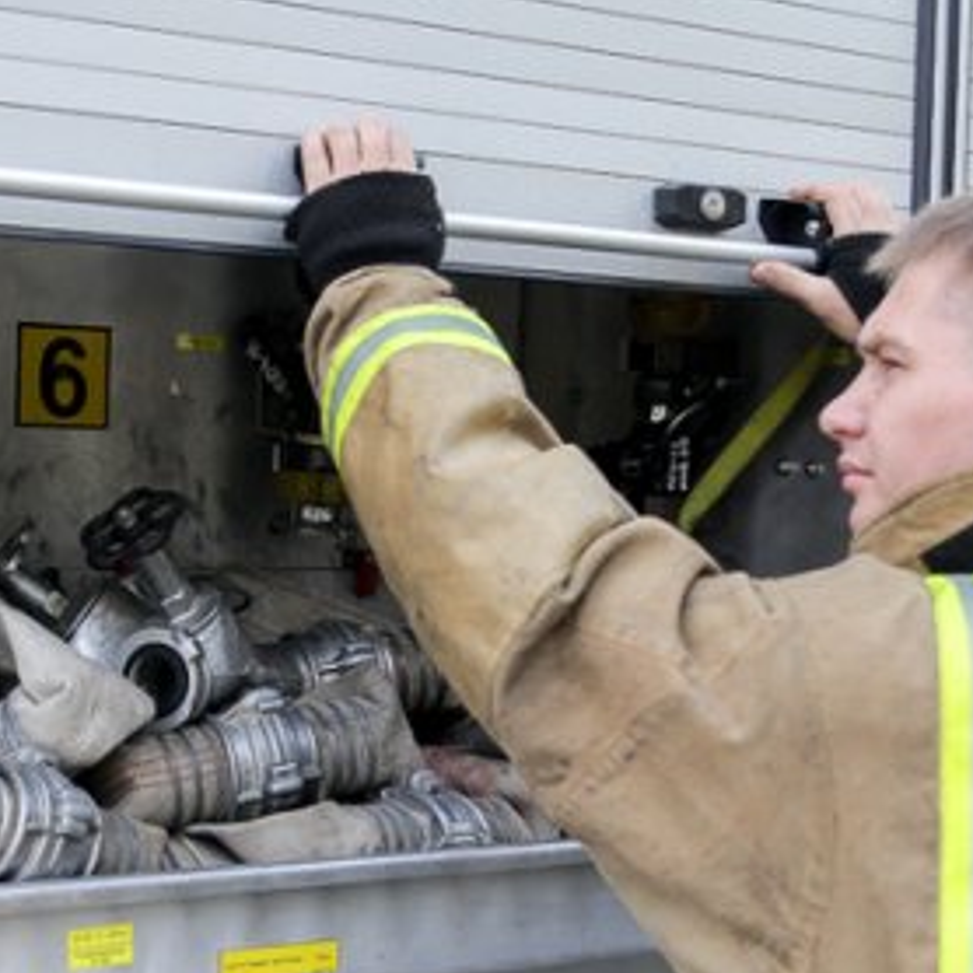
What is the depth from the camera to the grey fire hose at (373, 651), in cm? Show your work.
Opposite edges: (256, 650), (446, 682)
Physical size parallel to the image plane ≈ 23.2 cm
Apparent size = √((446 - 256)² + (682 - 650)²) = 193 px
Focal length ≈ 2190 px
Distance from the camera = focal length × physical size / apparent size = 2190 × 23.2 / 193 = 263.3 cm
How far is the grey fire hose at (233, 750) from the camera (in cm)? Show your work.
Opposite edges: (97, 800), (409, 720)
Physical size parallel to the image plane ≈ 34.3 cm
Apparent size = √((409 - 97)² + (800 - 720)²) = 322 px
Distance from the camera = focal length × physical size / apparent size = 2190 × 34.3 / 322 = 233.3 cm
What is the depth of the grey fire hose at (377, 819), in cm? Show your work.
Opposite edges: (188, 835), (536, 807)
Physical size parallel to the image plane ≈ 36.2 cm
Apparent size = √((536 - 188)² + (835 - 807)²) = 349 px
Distance from the camera = focal length × physical size / apparent size = 2190 × 36.2 / 349 = 227.2 cm
